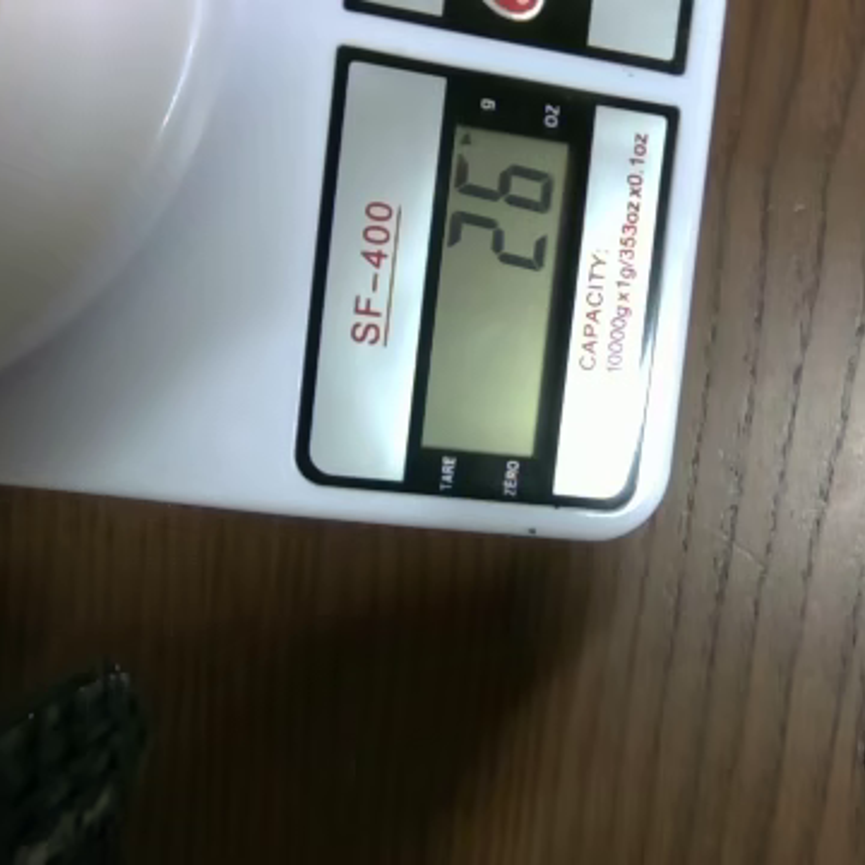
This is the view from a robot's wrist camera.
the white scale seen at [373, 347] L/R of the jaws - Left.
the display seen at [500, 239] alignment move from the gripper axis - 0.1 inches to the left, 1.8 inches up.
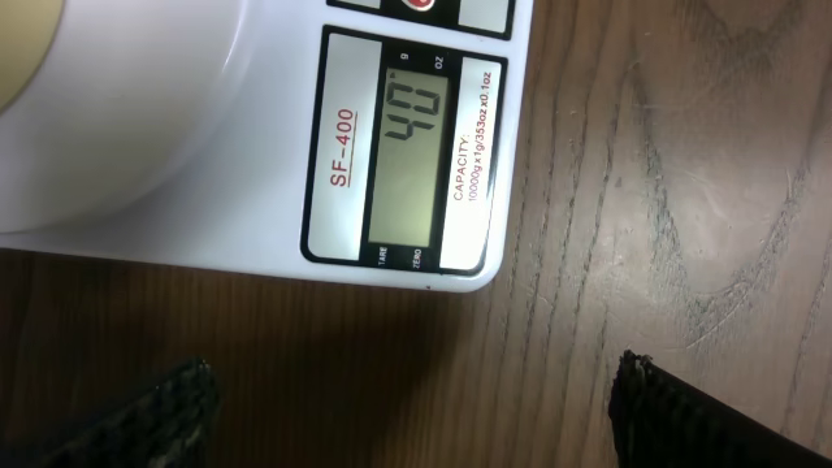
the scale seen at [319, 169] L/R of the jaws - Left.
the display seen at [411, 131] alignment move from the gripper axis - 0.1 inches to the left, 1.7 inches up.
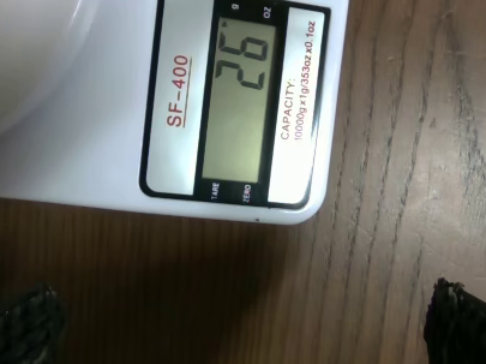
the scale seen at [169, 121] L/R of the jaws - Left.
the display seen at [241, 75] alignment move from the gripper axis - 0.1 inches to the left, 1.7 inches up.
